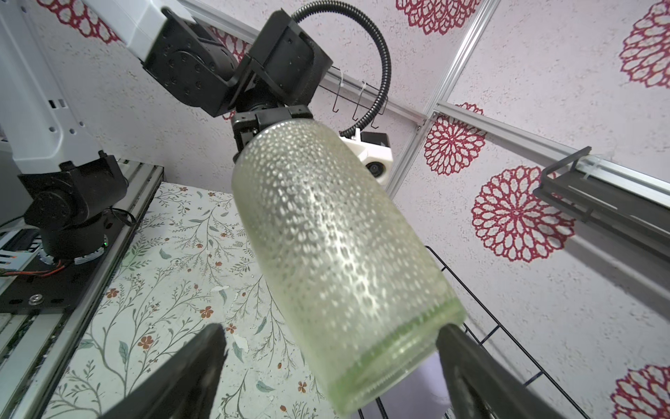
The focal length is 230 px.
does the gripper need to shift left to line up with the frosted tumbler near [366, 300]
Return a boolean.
False
